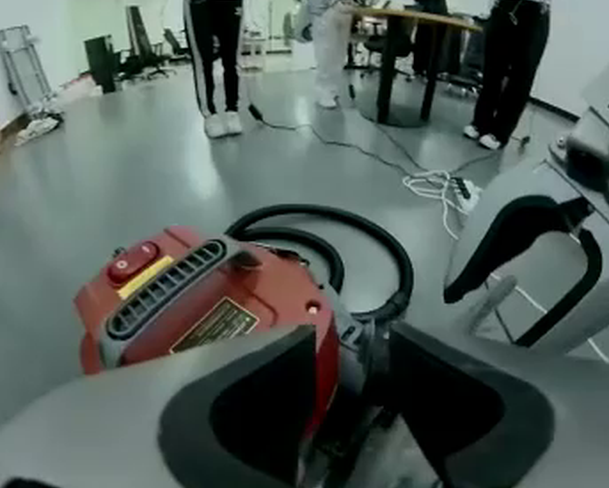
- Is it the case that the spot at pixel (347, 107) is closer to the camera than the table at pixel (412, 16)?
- no
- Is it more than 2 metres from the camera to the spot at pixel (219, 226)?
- no
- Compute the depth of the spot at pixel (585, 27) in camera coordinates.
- I'd say 145.5 centimetres.
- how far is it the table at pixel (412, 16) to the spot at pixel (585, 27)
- Just about 307.7 centimetres.
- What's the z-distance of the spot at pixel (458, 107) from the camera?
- 214.7 centimetres or so.
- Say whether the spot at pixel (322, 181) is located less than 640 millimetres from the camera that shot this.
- no
